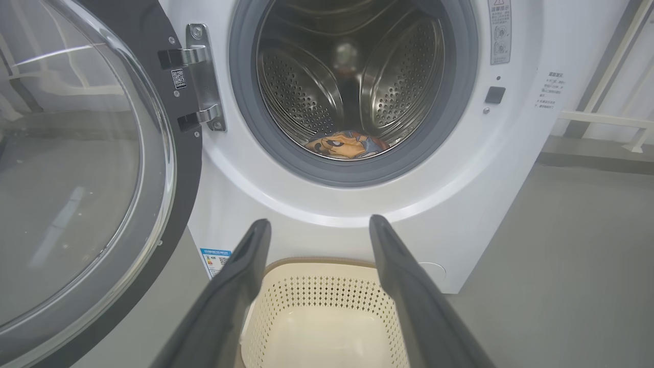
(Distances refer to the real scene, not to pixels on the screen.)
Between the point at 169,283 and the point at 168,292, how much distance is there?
0.075ft

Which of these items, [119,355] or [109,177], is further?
[119,355]

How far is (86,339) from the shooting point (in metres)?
0.240

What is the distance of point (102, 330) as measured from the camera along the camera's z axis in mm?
256

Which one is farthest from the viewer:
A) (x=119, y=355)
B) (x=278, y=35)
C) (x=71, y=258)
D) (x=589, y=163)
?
(x=589, y=163)

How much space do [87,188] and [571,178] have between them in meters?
1.527

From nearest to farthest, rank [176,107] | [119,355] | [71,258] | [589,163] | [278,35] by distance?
[71,258]
[176,107]
[119,355]
[278,35]
[589,163]

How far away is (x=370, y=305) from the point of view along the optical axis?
502 mm

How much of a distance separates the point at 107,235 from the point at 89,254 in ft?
0.069

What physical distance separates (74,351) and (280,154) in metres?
0.320

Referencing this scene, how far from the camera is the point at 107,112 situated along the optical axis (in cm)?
20.9

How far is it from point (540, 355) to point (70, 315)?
0.700 meters

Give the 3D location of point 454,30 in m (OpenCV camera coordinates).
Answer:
(0.148, -0.170, 0.284)

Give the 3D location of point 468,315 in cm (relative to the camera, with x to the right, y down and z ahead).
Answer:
(29.9, 29.2, 51.8)

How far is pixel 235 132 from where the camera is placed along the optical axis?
14.51 inches

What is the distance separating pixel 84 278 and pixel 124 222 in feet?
0.195

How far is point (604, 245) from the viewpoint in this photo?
2.314 ft

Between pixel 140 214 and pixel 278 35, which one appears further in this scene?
pixel 278 35

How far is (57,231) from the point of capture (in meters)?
0.198

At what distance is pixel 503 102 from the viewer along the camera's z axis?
12.90 inches

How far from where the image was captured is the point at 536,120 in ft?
1.061

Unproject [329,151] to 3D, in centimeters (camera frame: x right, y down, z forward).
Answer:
(0.5, -5.0, 48.5)

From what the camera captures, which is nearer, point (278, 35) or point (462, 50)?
point (462, 50)
